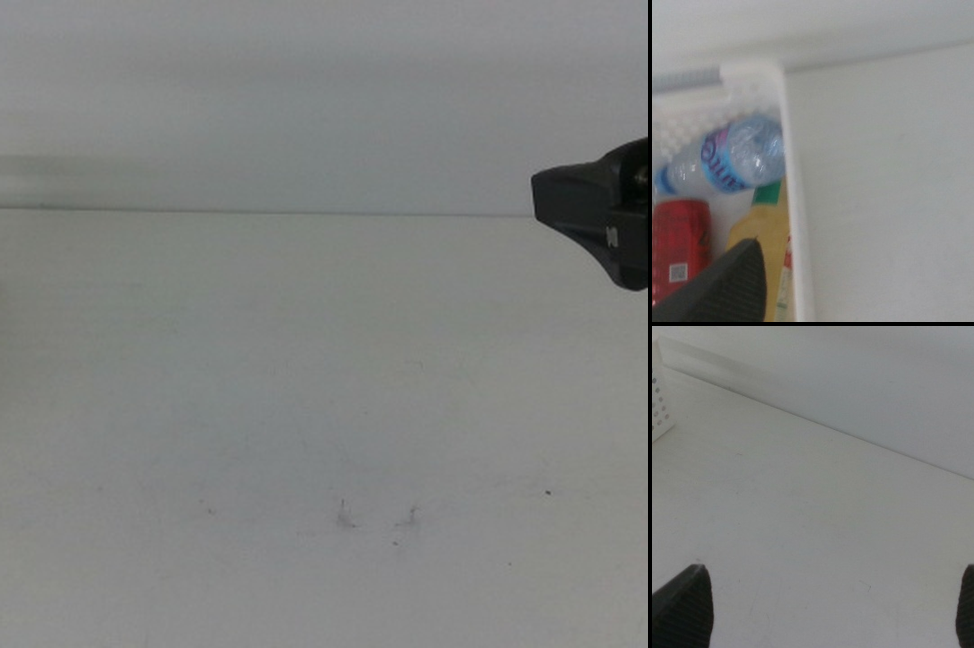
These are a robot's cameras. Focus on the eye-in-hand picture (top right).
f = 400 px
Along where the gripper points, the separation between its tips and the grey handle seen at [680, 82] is 26.1 centimeters.
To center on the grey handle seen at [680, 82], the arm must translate left.
